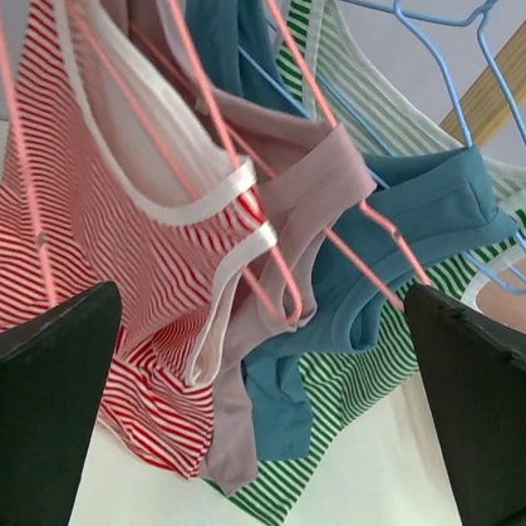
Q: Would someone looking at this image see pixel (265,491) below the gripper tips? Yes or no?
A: Yes
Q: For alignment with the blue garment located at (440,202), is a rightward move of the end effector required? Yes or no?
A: Yes
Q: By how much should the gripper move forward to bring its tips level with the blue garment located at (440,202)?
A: 14.9 centimetres
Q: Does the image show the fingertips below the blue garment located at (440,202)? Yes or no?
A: Yes
